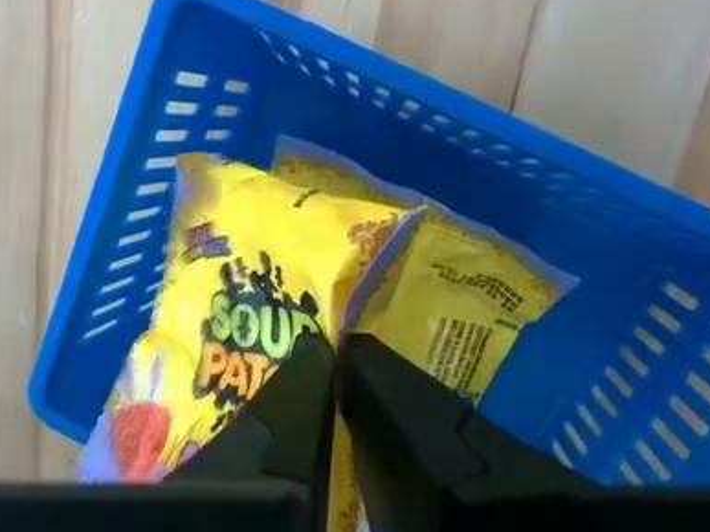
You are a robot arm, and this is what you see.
Operator: What's the z-distance of the blue basket near (x=556, y=232) from the camera in metres? Use a full sentence.
Robot: Along the camera's viewing axis, the blue basket near (x=556, y=232) is 0.178 m out.
Operator: What's the z-distance of the point at (x=384, y=6) from the camera in metres? Use a full sentence.
Robot: Along the camera's viewing axis, the point at (x=384, y=6) is 0.165 m out.
Operator: What's the z-distance of the point at (x=606, y=105) from the camera in metres? Use a full sentence.
Robot: Along the camera's viewing axis, the point at (x=606, y=105) is 0.169 m out.
Operator: What's the z-distance of the point at (x=400, y=525) from the camera in metres? Use a full sentence.
Robot: Along the camera's viewing axis, the point at (x=400, y=525) is 0.073 m out.
Operator: What's the z-distance of the point at (x=397, y=499) from the camera in metres? Use a full sentence.
Robot: Along the camera's viewing axis, the point at (x=397, y=499) is 0.074 m out.
Operator: What's the z-distance of the point at (x=633, y=39) from the camera in metres? Use a full sentence.
Robot: Along the camera's viewing axis, the point at (x=633, y=39) is 0.164 m out.
Operator: How far is the blue basket near (x=556, y=232) to the point at (x=384, y=6) in metres? Use a full sentence.
Robot: The estimated distance from the point at (x=384, y=6) to the blue basket near (x=556, y=232) is 0.080 m.
Operator: For this image, determine the depth of the point at (x=241, y=11). (in metres) Use a full sentence.
Robot: The distance from the camera to the point at (x=241, y=11) is 0.112 m.
